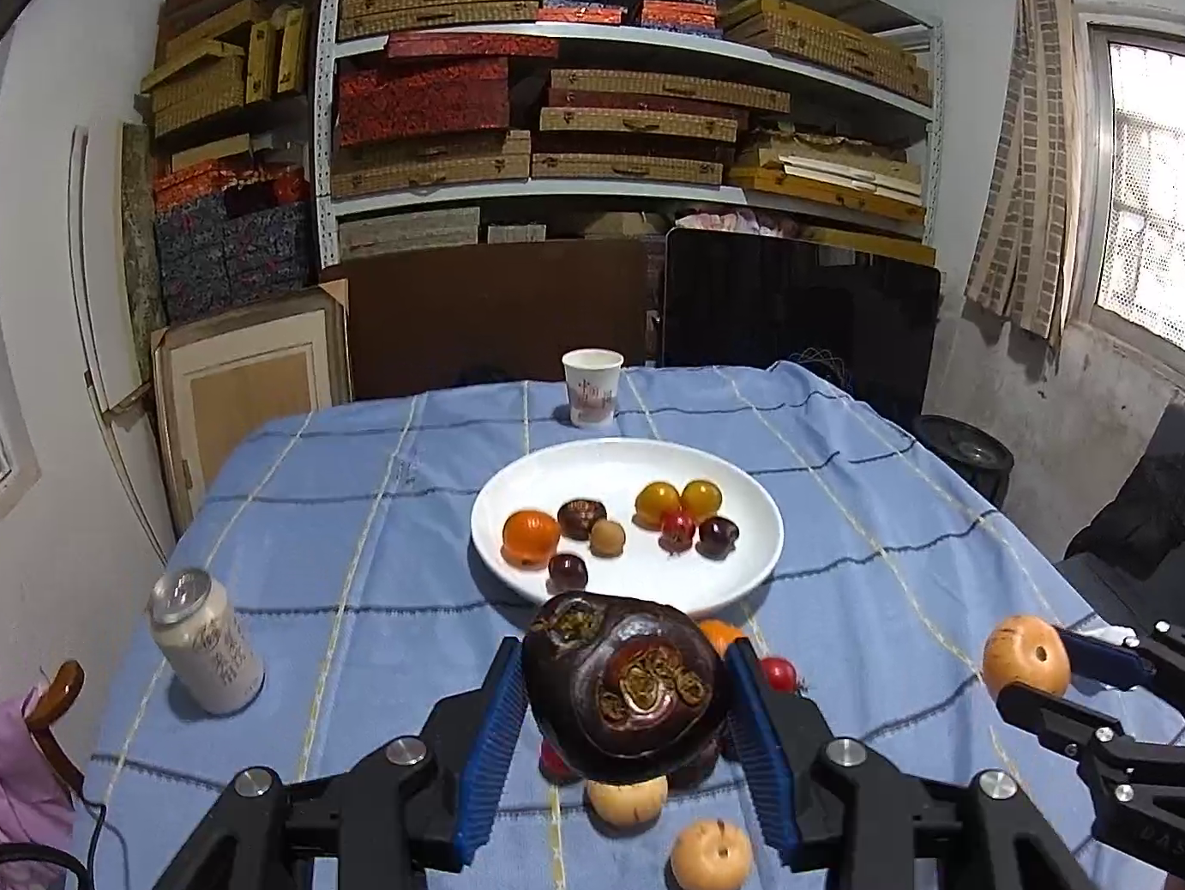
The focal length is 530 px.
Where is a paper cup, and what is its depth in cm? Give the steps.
Location: (592, 388)
Opposite edges: (592, 348), (592, 426)
Size in pixels = 426 - 348 = 78 px
Physical size ~ 9.8 cm
Distance from the camera = focal length * physical size / size in pixels = 530 * 9.8 / 78 = 66.6 cm
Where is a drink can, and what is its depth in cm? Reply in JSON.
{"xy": [206, 644], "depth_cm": 24.5}
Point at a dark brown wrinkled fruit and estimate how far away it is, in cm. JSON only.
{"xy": [628, 691], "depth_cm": 10.3}
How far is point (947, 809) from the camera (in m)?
0.064
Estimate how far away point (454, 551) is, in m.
0.434
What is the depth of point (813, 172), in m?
1.237
